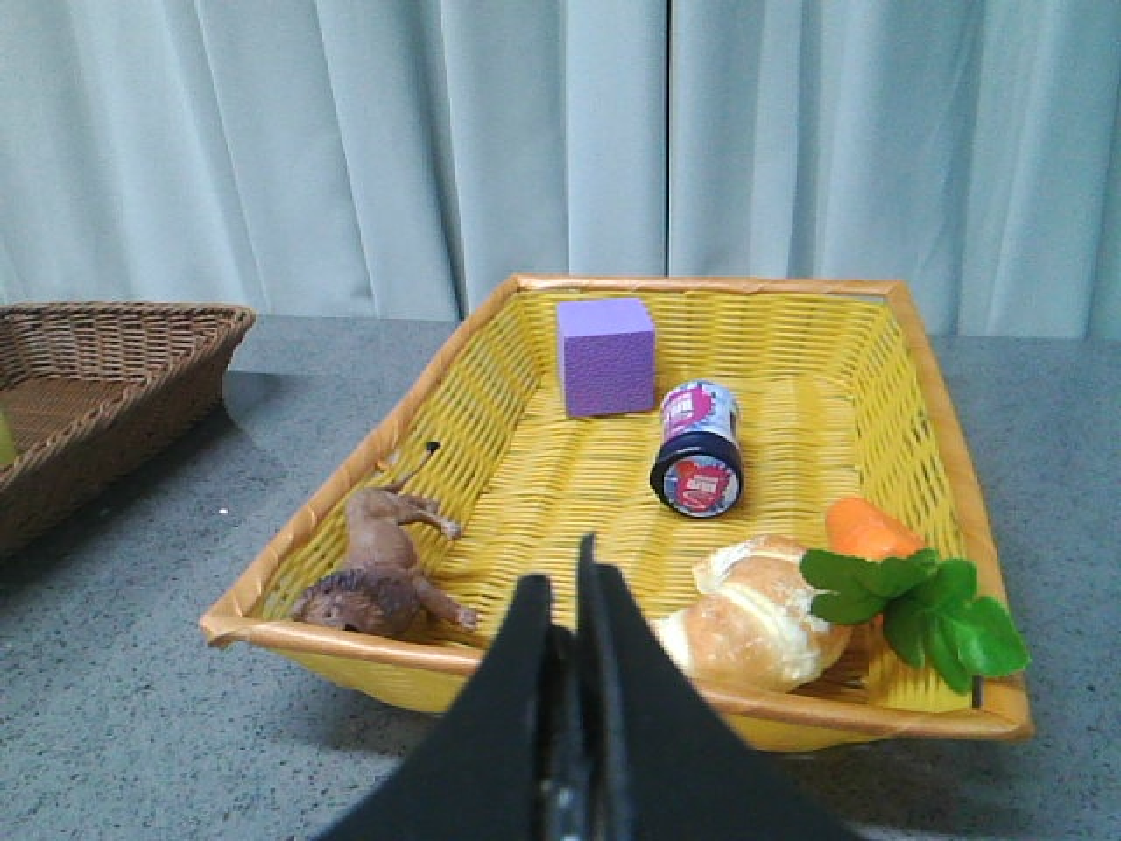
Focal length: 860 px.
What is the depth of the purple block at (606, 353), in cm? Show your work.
True span ~ 8.0 cm
Edge pixels: (606, 298), (606, 414)
Span in the image = 414 - 298 = 116 px
Depth = focal length * true span / span in the image = 860 * 8.0 / 116 = 59.3 cm
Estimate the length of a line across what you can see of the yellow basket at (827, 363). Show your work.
True span ~ 33.4 cm
Edge pixels: (281, 532), (948, 399)
Span in the image = sqrt((948 - 281)**2 + (532 - 399)**2) = 680 px
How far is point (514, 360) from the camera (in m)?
0.605
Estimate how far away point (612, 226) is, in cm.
73.2
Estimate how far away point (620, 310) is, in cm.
57.8
